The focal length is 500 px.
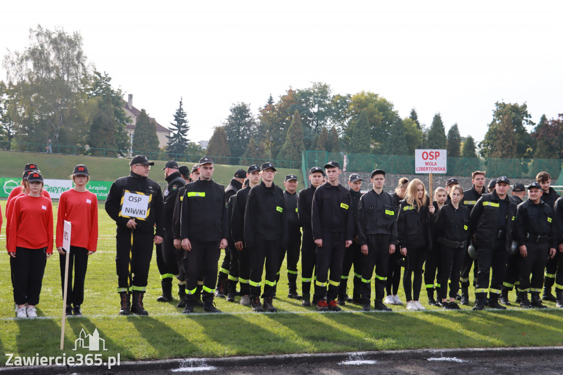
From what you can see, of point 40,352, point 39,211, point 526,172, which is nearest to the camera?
point 40,352

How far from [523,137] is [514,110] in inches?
166

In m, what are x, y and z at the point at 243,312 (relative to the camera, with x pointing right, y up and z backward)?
(-0.57, -1.86, -7.38)

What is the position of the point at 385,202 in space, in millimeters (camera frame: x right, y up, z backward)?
(1667, -242, -7918)

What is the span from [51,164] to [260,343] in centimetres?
5013

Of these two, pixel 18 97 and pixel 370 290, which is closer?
pixel 370 290

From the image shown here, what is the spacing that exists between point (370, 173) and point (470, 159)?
969 cm

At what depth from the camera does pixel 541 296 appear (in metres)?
9.68

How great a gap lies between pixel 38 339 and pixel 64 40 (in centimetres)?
5830

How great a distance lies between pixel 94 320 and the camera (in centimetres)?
641

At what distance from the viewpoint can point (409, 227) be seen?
26.3ft

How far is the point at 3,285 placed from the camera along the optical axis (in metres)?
8.79

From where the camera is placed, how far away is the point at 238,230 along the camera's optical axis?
7.95m

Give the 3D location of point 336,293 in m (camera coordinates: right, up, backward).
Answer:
(0.86, -1.67, -7.78)

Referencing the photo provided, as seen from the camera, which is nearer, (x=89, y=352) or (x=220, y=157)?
(x=89, y=352)

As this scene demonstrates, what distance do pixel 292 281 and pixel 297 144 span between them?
60.9 m

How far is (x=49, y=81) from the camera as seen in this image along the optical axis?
185 ft

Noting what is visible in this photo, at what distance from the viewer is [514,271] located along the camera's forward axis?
9.07 meters

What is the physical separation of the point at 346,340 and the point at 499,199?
4096 mm

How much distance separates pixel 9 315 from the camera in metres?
6.66

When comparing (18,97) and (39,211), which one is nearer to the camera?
(39,211)

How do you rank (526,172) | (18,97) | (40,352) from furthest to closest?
1. (18,97)
2. (526,172)
3. (40,352)

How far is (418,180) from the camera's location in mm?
8023
